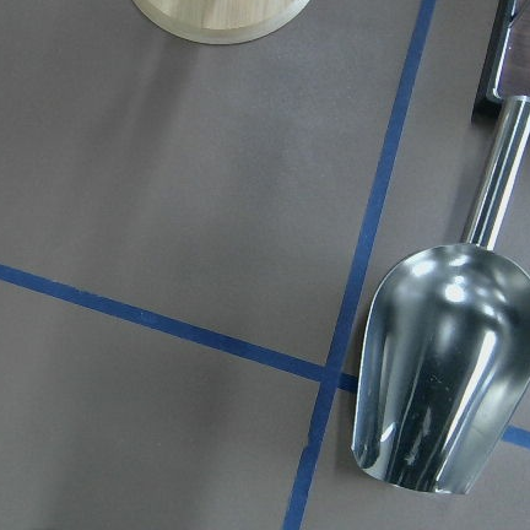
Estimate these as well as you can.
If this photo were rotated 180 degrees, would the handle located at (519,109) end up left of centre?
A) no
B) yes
B)
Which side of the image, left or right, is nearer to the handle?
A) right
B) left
A)
